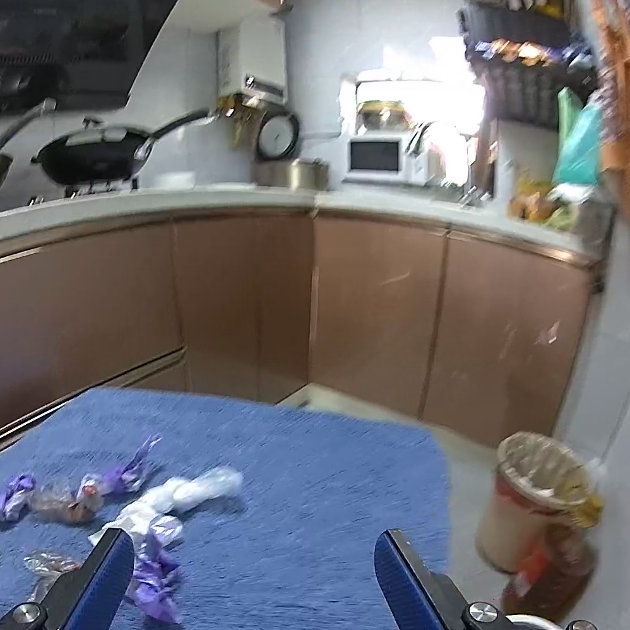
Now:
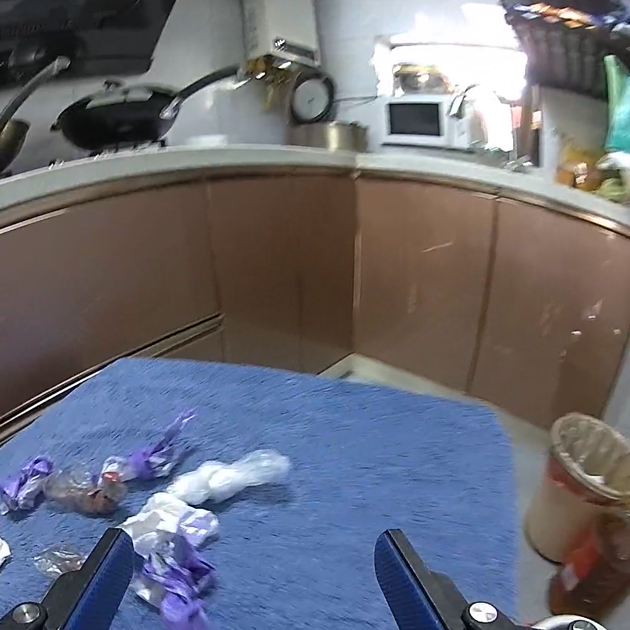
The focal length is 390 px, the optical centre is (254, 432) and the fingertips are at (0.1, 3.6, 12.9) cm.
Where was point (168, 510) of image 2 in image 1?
[140, 515]
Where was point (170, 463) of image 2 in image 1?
[139, 479]
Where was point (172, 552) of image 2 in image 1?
[145, 550]
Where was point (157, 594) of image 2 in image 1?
[133, 586]
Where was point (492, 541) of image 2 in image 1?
[422, 543]
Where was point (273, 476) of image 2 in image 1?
[229, 489]
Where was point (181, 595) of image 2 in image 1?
[152, 585]
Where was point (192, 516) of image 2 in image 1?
[161, 519]
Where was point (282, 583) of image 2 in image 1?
[238, 577]
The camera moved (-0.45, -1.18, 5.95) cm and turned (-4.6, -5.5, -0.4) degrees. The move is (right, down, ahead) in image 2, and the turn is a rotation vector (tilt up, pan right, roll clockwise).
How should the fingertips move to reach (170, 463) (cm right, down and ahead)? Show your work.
Match in image 1: (139, 479)
Lens distortion: too large to triangulate
Depth by eye ≈ 38.1 cm
Right of the camera ≈ -8.4 cm
Down from the camera ≈ 3.0 cm
From the fingertips = (right, down, depth) − fingertips = (-8.4, 3.0, 38.1) − (0.1, 3.6, 12.9) = (-8.5, -0.6, 25.2) cm
Between the fingers? no
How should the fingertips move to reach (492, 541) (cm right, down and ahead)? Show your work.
Match in image 1: (422, 543)
Lens distortion: too large to triangulate
Depth by eye ≈ 28.2 cm
Right of the camera ≈ 20.6 cm
Down from the camera ≈ 9.4 cm
From the fingertips = (right, down, depth) − fingertips = (20.6, 9.4, 28.2) − (0.1, 3.6, 12.9) = (20.5, 5.8, 15.3) cm
Between the fingers? no
